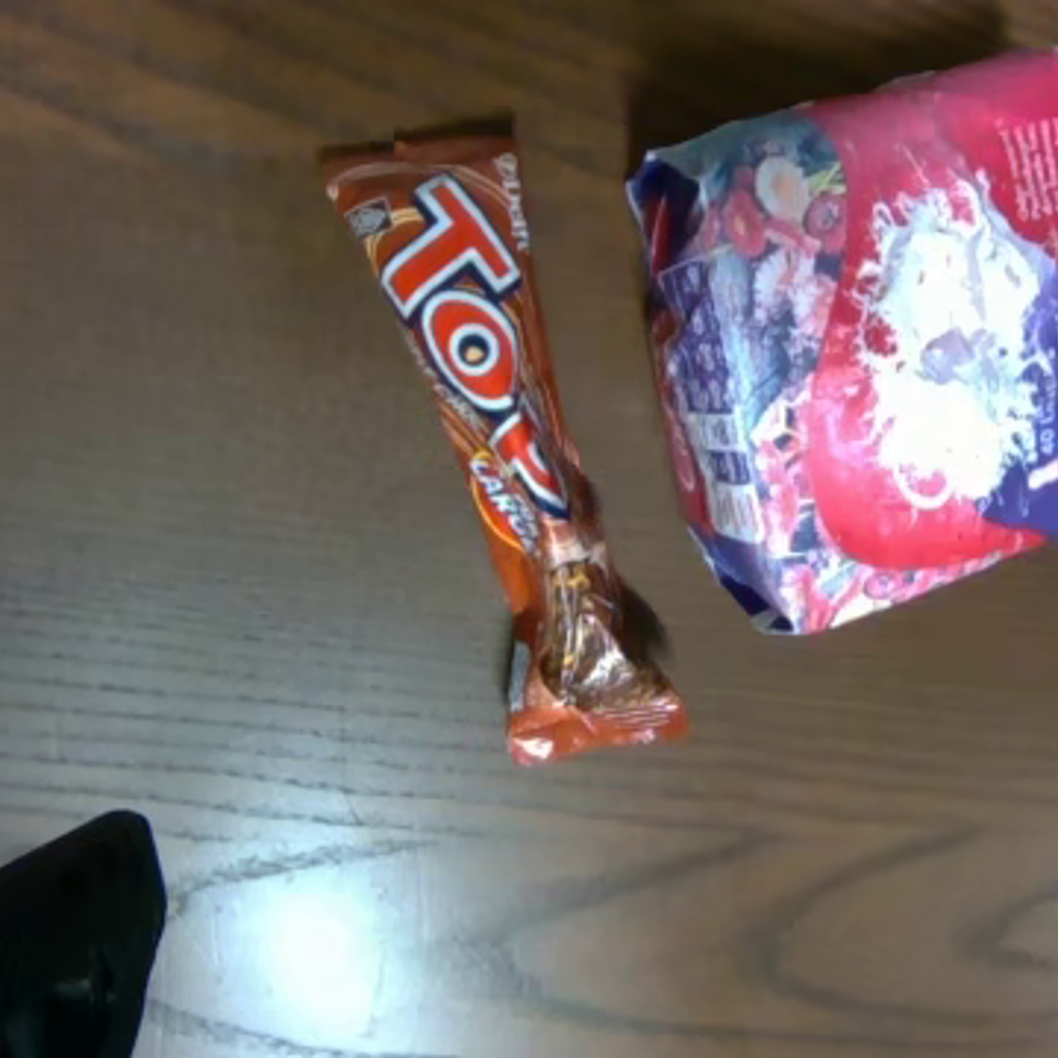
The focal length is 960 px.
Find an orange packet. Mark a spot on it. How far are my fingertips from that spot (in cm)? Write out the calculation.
Where the fingertips would meet: pixel (605, 869), depth ≈ 9.5 cm
Orange packet: pixel (424, 195), depth ≈ 23.4 cm
Forward = object depth - fingertip depth = 23.4 - 9.5 = 13.9 cm
Right of the fingertips ≈ -4.6 cm
Down from the fingertips ≈ -11.6 cm
Distance = sqrt(forward^2 + right^2 + down^2) = sqrt(13.9^2 + (-4.6)^2 + (-11.6)^2) = 18.7 cm
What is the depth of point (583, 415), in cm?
28.0
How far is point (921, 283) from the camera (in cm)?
23.1
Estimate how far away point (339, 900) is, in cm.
28.4
